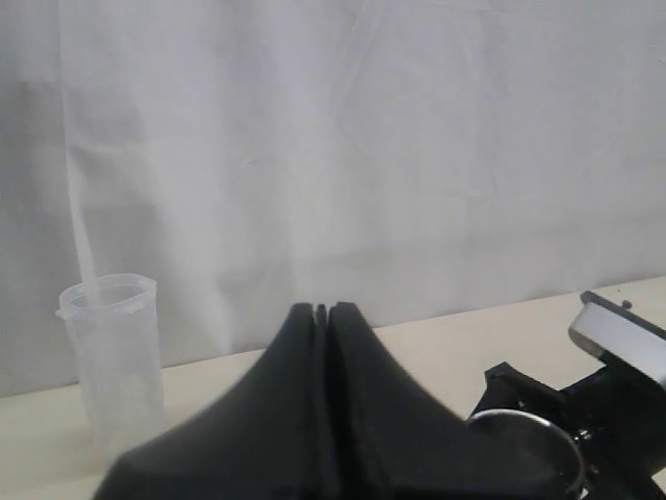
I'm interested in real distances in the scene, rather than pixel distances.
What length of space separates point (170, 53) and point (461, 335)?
52.0cm

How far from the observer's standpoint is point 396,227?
719 millimetres

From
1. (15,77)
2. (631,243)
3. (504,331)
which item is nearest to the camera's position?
(15,77)

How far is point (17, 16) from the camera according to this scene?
506 millimetres

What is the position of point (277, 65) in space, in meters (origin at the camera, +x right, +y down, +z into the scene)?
(-0.063, -0.190, 0.605)

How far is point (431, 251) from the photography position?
0.747 metres

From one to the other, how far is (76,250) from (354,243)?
13.49 inches

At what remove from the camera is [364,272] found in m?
0.724

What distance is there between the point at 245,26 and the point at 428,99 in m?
0.252

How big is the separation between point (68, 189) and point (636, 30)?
78.0 cm

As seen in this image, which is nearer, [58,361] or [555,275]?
[58,361]

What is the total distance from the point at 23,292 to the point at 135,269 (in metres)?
0.121

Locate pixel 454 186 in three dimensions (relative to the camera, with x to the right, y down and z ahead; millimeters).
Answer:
(175, -56, 727)

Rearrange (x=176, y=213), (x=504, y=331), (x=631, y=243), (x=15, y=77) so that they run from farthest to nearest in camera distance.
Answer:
1. (x=631, y=243)
2. (x=504, y=331)
3. (x=176, y=213)
4. (x=15, y=77)

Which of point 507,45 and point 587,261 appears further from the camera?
point 587,261

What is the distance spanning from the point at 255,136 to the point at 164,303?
0.236 meters

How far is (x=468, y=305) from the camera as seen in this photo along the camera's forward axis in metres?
0.792

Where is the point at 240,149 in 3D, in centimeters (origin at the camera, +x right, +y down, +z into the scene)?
(-10.9, -9.4, 62.0)

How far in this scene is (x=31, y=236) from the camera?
1.870ft

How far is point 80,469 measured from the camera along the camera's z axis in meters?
0.492

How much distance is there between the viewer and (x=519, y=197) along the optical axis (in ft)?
2.508

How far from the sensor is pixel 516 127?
73.0 cm

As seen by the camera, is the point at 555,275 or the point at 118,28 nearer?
the point at 118,28
